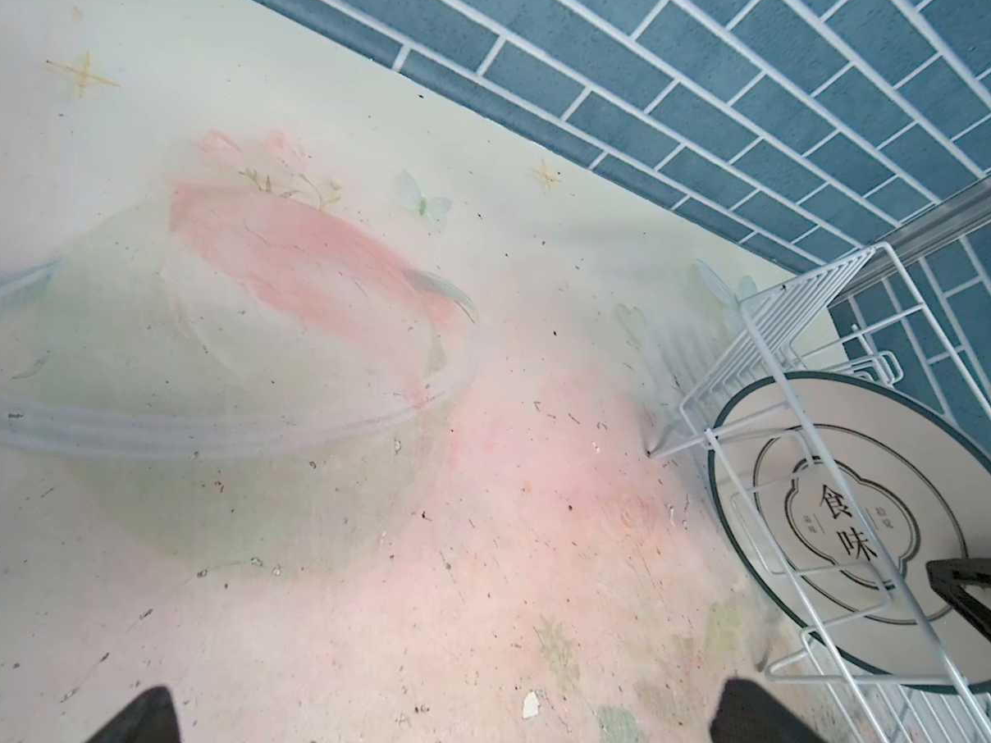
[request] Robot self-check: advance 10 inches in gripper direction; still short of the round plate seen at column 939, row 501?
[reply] no
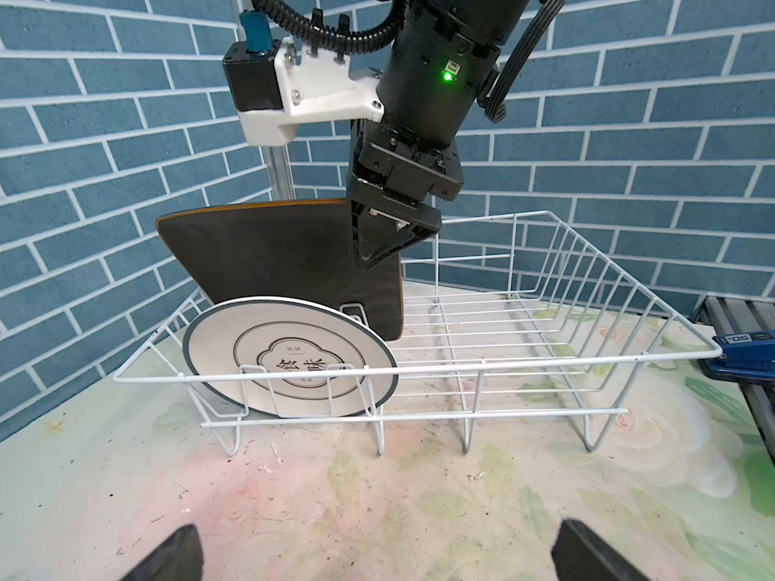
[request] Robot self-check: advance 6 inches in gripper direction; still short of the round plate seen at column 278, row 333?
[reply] yes
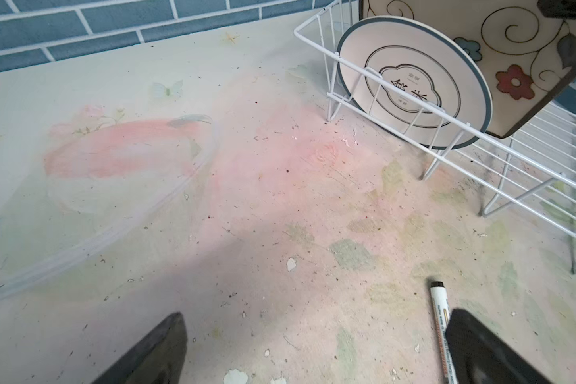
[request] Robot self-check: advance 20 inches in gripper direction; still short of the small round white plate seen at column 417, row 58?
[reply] no
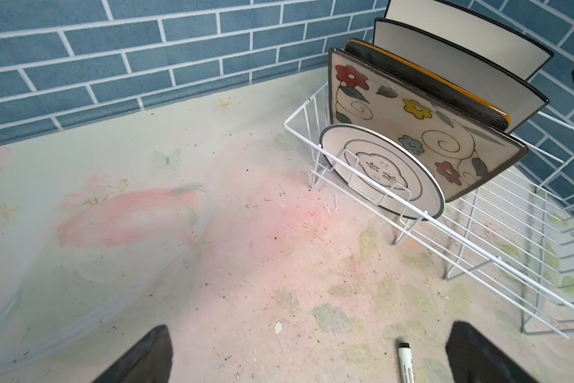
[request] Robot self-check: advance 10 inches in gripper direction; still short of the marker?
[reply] no
